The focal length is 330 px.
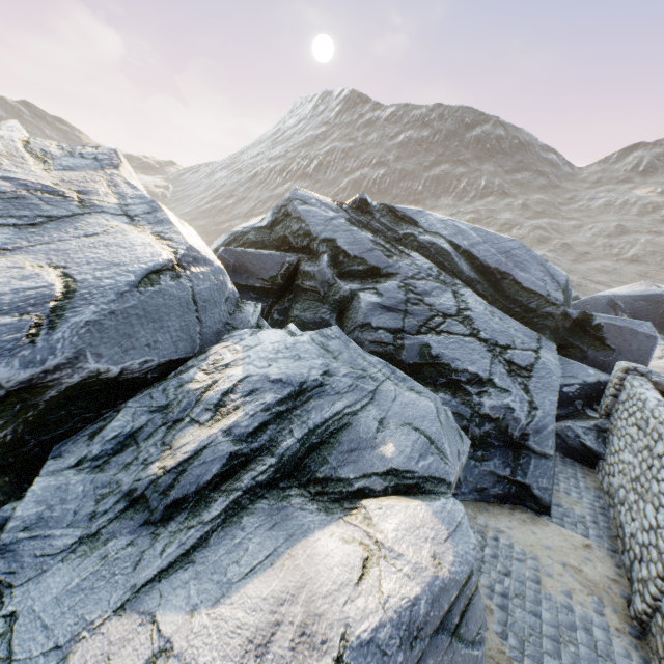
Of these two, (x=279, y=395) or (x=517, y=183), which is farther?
(x=517, y=183)

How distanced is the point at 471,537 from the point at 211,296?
6.51m

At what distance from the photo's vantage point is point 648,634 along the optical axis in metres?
5.41

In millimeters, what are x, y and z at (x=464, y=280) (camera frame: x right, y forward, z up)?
(4884, 12258, 1896)

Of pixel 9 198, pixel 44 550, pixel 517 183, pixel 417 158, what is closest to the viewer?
pixel 44 550

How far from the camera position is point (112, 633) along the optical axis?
10.4ft

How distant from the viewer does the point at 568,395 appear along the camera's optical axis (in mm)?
11016

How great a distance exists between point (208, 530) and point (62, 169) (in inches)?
395

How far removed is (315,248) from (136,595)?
10.1m

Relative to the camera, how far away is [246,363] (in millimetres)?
6281

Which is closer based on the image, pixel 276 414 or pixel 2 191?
pixel 276 414

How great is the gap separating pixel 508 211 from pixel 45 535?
75398 millimetres

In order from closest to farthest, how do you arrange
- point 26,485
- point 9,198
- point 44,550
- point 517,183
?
point 44,550 < point 26,485 < point 9,198 < point 517,183

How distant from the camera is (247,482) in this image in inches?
176

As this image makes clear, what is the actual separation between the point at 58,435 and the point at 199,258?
426 centimetres

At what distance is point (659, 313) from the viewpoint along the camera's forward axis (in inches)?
653

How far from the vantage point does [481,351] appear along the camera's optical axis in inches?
358

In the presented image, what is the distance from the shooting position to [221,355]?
6.70 meters

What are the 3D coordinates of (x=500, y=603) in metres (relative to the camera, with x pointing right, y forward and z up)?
(2.90, 5.71, -4.66)

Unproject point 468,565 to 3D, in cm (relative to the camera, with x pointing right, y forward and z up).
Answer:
(154, 375, -264)

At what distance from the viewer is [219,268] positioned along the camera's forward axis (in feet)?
26.3

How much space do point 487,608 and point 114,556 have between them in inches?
228

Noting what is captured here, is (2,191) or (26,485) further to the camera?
(2,191)
